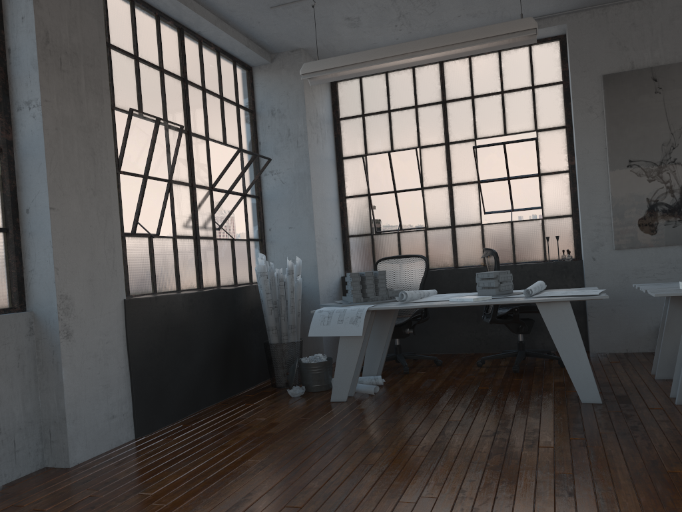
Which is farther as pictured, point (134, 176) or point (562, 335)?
point (134, 176)

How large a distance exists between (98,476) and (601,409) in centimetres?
297

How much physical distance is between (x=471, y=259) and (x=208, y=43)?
3.40 metres

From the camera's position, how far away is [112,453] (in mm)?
3516

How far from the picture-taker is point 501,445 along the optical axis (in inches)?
123

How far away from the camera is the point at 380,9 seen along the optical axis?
5.25m

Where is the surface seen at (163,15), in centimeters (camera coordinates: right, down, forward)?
(-144, -208, 479)

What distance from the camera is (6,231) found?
3295 millimetres

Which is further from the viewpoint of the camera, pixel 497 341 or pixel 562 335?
pixel 497 341

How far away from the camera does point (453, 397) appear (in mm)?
4282

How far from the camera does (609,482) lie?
253 cm

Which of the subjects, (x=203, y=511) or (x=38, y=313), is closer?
(x=203, y=511)

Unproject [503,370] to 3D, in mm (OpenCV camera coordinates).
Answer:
(1423, 854, 5158)

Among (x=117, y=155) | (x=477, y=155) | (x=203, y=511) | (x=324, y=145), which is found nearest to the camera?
(x=203, y=511)

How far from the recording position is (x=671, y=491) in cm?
239

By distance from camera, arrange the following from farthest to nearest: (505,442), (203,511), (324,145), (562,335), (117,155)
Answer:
(324,145)
(117,155)
(562,335)
(505,442)
(203,511)

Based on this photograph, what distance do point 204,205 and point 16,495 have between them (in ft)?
9.47

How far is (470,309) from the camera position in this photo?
621cm

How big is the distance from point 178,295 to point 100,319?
0.79 metres

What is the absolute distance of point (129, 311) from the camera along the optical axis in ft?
12.5

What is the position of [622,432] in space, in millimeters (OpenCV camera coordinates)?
(1525, 865, 3199)

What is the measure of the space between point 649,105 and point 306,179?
10.8 ft

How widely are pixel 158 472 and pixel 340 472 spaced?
982 mm
